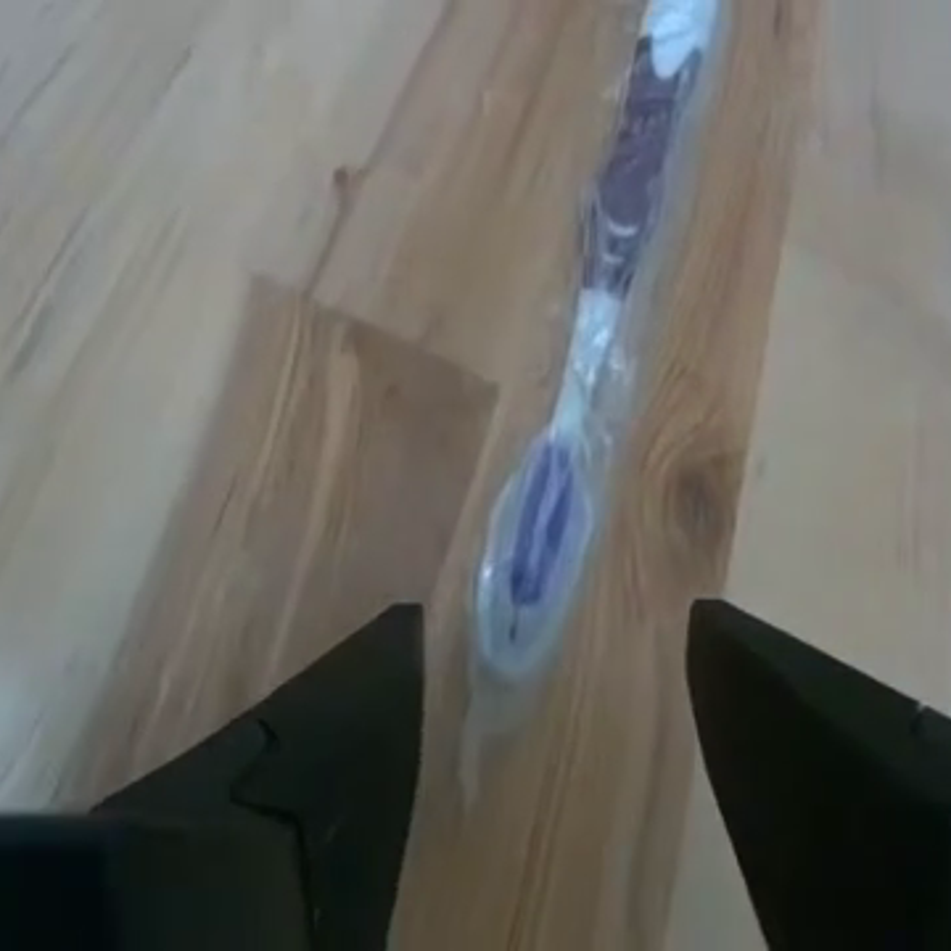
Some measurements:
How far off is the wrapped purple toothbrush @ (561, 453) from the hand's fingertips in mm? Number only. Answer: 34
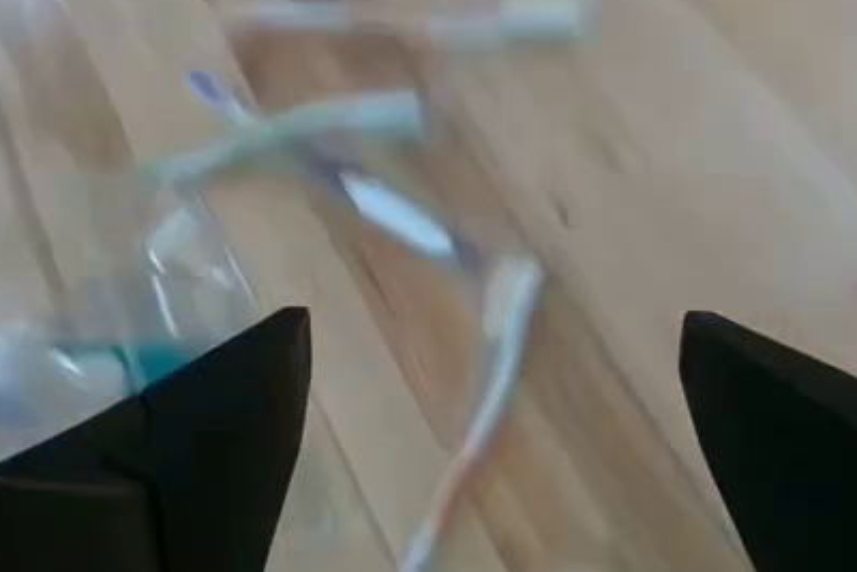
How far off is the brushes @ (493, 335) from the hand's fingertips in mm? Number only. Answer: 161
